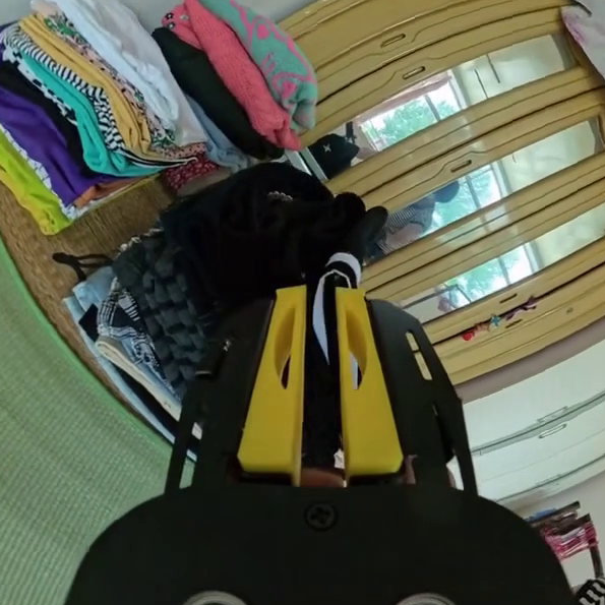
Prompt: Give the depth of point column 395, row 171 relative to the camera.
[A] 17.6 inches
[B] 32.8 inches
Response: B

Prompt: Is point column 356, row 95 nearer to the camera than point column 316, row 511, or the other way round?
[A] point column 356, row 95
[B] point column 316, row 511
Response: B

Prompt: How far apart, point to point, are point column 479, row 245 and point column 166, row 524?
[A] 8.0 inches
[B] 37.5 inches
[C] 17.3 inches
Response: B

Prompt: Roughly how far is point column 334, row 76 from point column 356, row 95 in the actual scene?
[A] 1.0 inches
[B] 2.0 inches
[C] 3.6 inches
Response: C

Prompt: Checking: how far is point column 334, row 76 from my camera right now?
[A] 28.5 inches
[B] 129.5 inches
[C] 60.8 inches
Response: A

